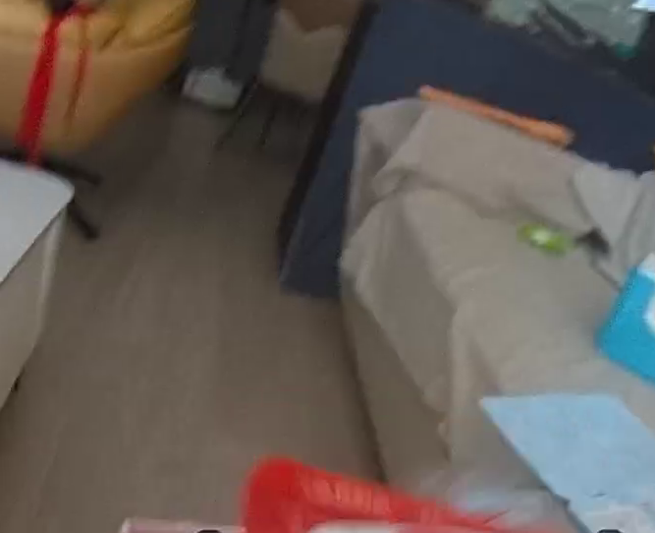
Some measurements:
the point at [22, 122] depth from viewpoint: 169 cm.
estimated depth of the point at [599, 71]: 190 cm.
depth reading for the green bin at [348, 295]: Not in the image.
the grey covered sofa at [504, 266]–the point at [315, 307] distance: 79 cm.
